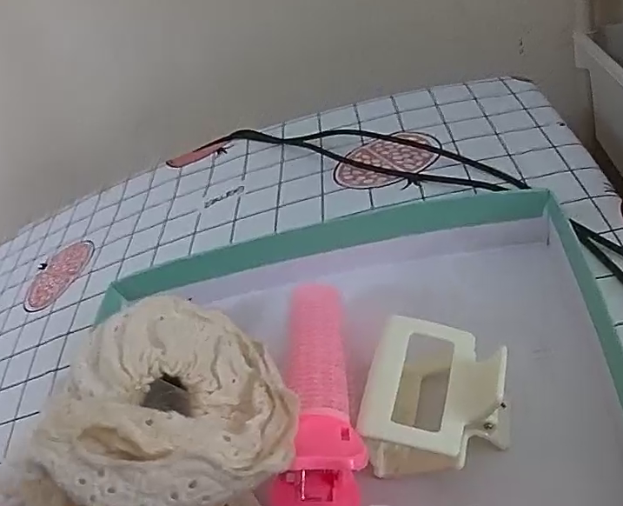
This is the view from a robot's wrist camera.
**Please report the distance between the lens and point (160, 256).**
Approximately 0.342 metres.

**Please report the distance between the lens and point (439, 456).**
Approximately 0.152 metres.

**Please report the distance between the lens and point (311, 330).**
Approximately 0.203 metres.

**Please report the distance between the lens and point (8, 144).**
Approximately 0.521 metres.

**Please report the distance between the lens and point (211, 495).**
Approximately 0.118 metres.

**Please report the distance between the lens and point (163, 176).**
Approximately 0.433 metres.

